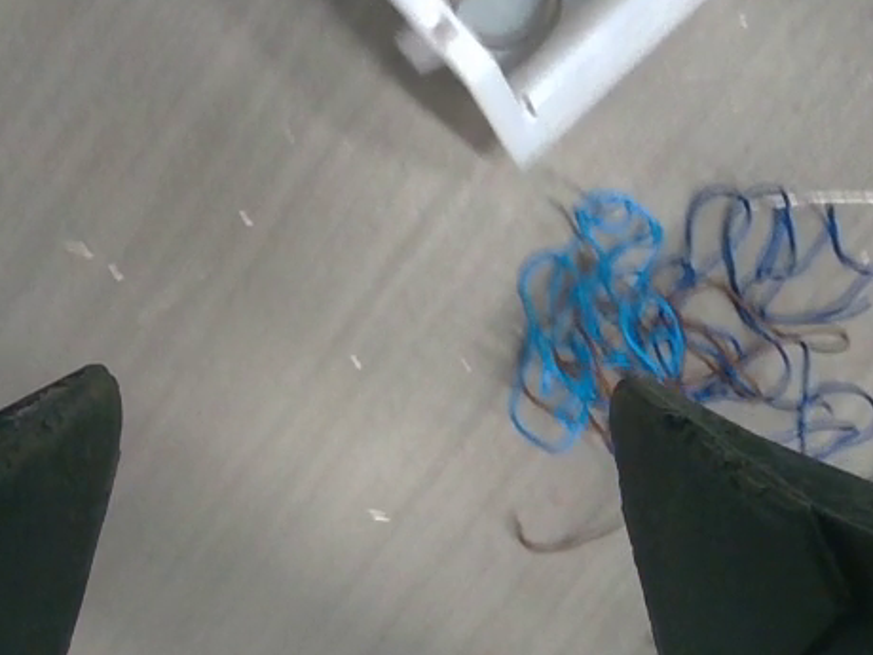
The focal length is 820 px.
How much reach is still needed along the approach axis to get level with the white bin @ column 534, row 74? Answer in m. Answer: 0.155
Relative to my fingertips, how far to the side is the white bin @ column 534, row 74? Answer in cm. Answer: right by 5.7
